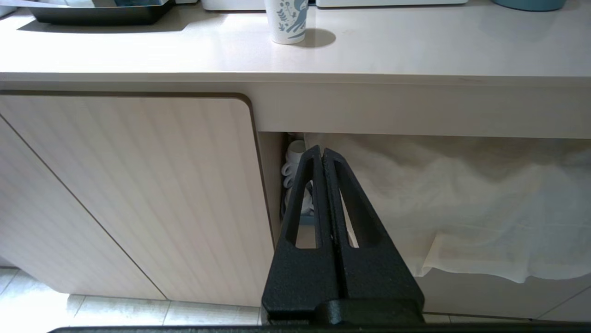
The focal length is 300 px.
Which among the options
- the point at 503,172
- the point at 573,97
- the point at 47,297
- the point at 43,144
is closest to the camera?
the point at 573,97

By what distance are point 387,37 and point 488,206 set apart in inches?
18.75

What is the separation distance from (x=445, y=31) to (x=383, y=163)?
317mm

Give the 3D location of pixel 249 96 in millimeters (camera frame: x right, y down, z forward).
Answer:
(-69, -105, 438)

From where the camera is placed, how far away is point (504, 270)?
72.3 centimetres

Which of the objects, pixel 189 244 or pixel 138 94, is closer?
pixel 138 94

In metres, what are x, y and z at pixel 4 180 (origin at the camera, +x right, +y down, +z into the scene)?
(-0.603, 0.025, 0.616)

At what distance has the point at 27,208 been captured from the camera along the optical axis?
690mm

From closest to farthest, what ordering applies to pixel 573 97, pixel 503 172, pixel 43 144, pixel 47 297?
pixel 573 97, pixel 43 144, pixel 503 172, pixel 47 297

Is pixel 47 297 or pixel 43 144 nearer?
pixel 43 144

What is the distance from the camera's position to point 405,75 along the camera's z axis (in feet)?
1.283

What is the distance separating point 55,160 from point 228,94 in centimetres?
38.5

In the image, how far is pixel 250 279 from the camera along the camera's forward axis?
2.827ft

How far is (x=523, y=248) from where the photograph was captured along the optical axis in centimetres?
70.3

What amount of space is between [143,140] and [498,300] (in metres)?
1.041

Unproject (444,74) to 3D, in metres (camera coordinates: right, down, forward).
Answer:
(0.192, -0.121, 0.387)

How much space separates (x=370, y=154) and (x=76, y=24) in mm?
650

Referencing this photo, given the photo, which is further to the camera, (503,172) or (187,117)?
(503,172)

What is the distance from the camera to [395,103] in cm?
42.6

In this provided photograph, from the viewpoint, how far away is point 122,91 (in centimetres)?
44.2

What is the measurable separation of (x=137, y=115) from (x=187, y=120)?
0.079 meters

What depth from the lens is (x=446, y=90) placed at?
404mm

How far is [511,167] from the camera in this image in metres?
0.661
